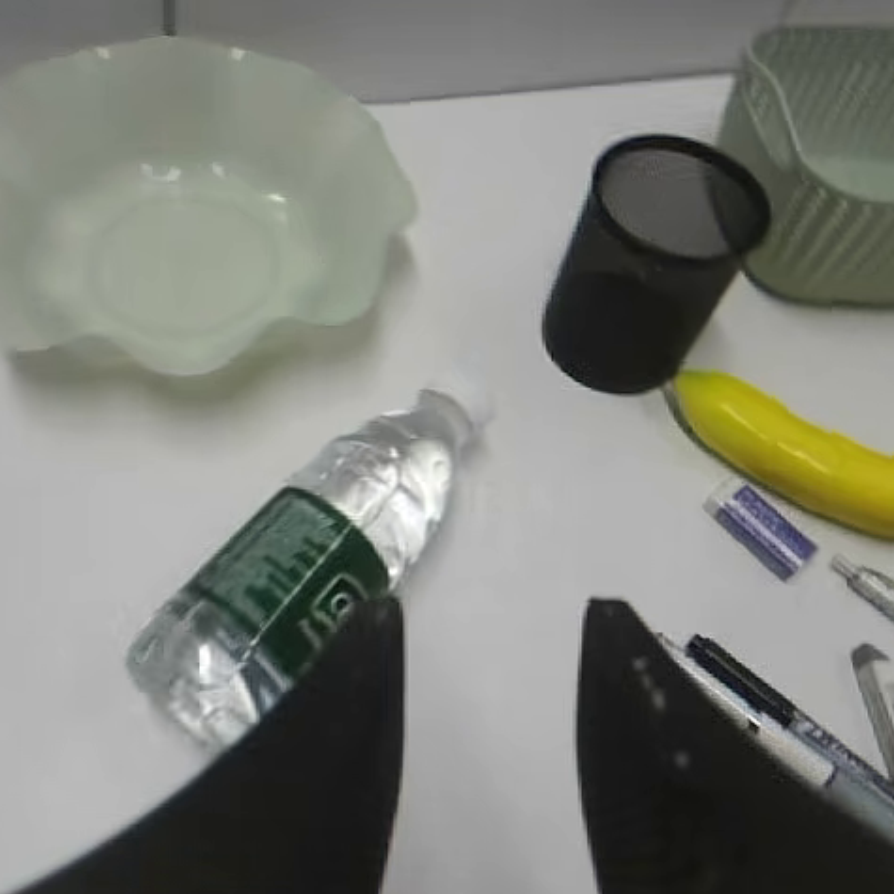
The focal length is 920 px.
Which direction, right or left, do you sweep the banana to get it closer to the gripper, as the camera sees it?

left

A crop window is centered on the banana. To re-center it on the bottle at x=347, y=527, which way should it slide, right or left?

left

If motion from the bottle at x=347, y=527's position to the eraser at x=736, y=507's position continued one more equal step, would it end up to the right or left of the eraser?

right

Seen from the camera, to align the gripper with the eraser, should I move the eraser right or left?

left

